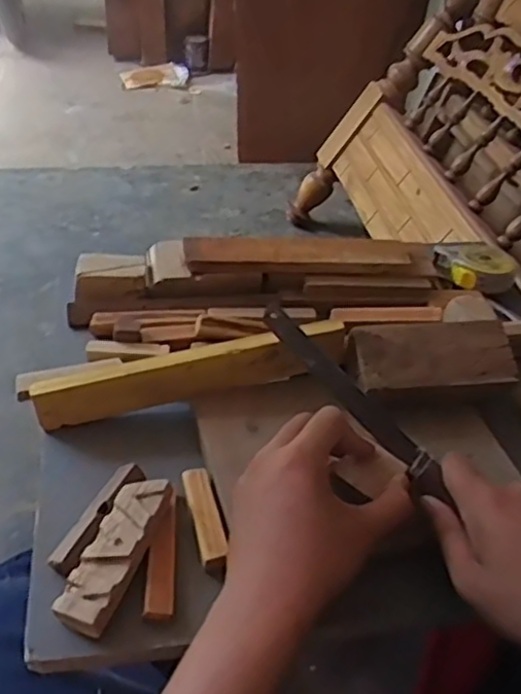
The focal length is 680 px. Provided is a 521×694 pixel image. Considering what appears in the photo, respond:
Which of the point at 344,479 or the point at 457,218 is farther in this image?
the point at 457,218

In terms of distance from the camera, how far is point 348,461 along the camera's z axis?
456 millimetres

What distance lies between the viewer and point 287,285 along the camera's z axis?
25.29 inches

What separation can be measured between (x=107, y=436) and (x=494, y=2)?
126.4cm

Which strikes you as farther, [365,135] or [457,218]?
[365,135]

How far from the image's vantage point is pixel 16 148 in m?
2.324

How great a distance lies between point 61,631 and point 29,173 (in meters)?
1.547

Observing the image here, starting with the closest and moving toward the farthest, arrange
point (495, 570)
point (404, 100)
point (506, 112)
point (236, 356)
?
point (495, 570) → point (236, 356) → point (506, 112) → point (404, 100)

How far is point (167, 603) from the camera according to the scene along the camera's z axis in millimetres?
426

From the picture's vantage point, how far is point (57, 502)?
1.583ft

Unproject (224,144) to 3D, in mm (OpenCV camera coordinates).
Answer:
(-132, -748, 2482)

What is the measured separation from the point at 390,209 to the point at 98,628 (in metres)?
1.120

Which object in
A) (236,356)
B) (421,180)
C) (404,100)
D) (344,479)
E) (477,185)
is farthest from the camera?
(404,100)

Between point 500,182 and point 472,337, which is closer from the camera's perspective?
point 472,337

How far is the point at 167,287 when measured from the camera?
62.5 centimetres

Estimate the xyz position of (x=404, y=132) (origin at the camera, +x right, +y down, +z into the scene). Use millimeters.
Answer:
(299, -448, 1414)

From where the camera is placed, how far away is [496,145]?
1265mm

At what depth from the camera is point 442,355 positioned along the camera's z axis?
21.15 inches

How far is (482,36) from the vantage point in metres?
1.368

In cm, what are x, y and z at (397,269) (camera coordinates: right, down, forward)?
(13.1, -7.5, 65.4)

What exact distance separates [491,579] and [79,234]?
4.581ft

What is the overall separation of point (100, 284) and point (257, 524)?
308mm

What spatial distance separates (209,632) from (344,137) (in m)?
1.354
